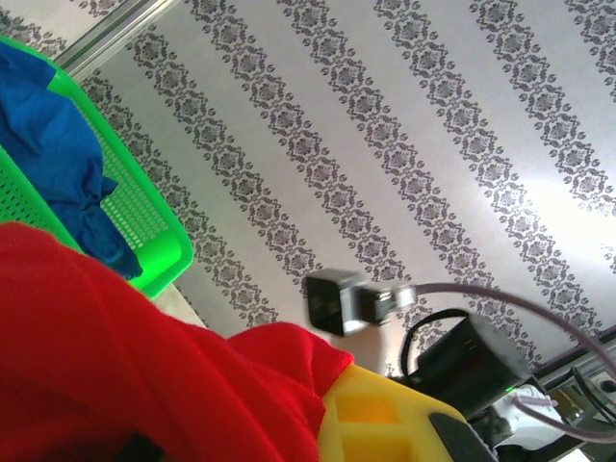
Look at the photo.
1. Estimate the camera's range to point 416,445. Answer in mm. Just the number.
57
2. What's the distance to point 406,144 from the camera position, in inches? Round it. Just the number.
28
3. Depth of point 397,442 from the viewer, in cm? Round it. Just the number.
6
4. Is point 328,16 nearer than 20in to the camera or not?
No.
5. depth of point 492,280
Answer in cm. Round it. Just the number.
75
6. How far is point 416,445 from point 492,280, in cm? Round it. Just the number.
78
